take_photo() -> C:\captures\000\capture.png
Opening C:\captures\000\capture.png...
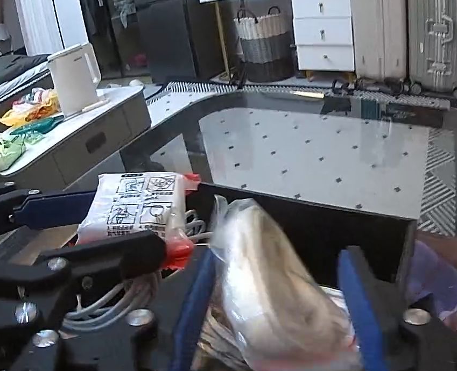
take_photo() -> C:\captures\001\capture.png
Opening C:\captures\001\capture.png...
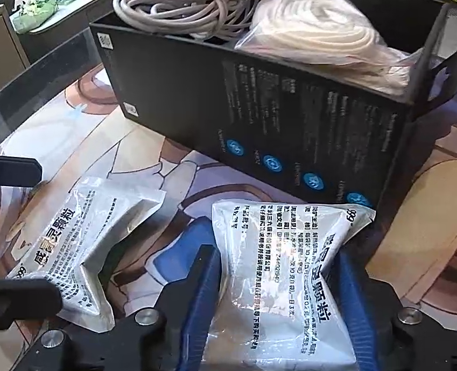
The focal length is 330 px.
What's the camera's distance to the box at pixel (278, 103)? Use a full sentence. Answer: Looking through the camera, the box at pixel (278, 103) is about 12.1 centimeters away.
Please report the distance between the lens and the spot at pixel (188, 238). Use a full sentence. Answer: The spot at pixel (188, 238) lies at roughly 15.6 centimeters from the camera.
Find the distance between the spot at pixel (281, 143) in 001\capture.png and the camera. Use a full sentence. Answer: Relative to the camera, the spot at pixel (281, 143) in 001\capture.png sits at a depth of 13.7 centimeters.
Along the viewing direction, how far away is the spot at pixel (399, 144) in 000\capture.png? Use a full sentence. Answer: Looking through the camera, the spot at pixel (399, 144) in 000\capture.png is about 35.9 centimeters away.
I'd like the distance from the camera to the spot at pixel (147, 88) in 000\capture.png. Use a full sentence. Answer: Seen from the camera, the spot at pixel (147, 88) in 000\capture.png lies at a depth of 246.3 centimeters.
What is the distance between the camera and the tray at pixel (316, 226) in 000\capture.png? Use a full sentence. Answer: The tray at pixel (316, 226) in 000\capture.png lies at roughly 17.1 centimeters from the camera.
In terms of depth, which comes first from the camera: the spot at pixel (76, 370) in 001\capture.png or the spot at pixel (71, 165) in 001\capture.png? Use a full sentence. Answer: Looking at the spot at pixel (76, 370) in 001\capture.png and the spot at pixel (71, 165) in 001\capture.png, what sits nearer the lens is the spot at pixel (76, 370) in 001\capture.png.
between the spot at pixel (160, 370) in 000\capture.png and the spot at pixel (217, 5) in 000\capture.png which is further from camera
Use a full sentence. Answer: Given the spot at pixel (160, 370) in 000\capture.png and the spot at pixel (217, 5) in 000\capture.png, the farther one from the lens is the spot at pixel (217, 5) in 000\capture.png.
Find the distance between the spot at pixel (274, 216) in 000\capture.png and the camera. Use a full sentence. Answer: Looking through the camera, the spot at pixel (274, 216) in 000\capture.png is about 18.2 centimeters away.
